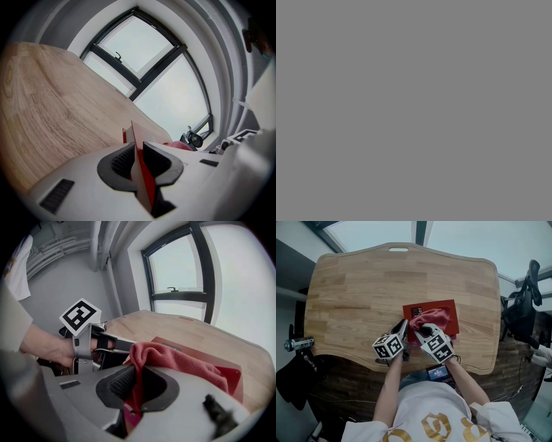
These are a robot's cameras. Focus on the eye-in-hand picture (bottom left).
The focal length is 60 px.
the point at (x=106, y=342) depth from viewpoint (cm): 11.2
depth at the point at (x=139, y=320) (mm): 575
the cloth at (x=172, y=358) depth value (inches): 3.6
